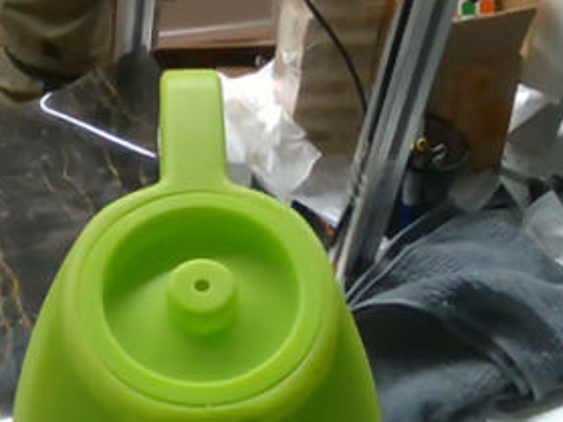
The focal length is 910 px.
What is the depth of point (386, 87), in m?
0.655
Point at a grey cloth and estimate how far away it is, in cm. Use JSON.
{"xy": [483, 322], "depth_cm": 71.0}
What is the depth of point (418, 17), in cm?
60.7
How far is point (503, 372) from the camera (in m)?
0.709
